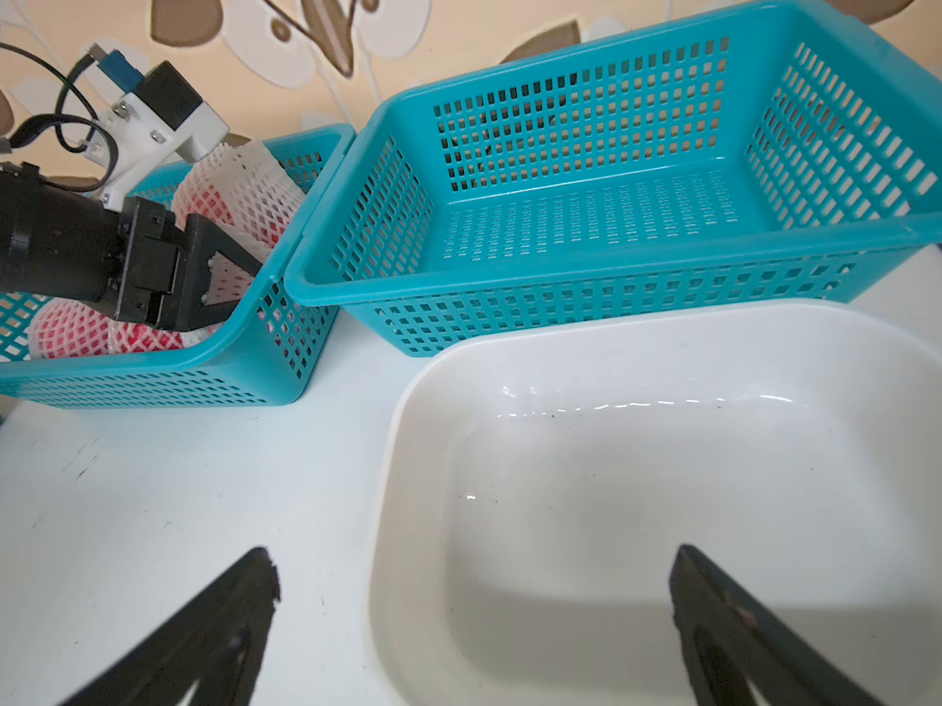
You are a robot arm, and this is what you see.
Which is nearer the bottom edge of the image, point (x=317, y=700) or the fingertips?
point (x=317, y=700)
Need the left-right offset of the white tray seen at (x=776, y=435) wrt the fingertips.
16.8 cm to the right
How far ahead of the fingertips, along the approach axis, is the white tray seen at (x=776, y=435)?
11.1 cm
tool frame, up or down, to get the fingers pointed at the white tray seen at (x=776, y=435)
down
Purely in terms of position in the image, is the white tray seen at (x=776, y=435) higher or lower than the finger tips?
higher
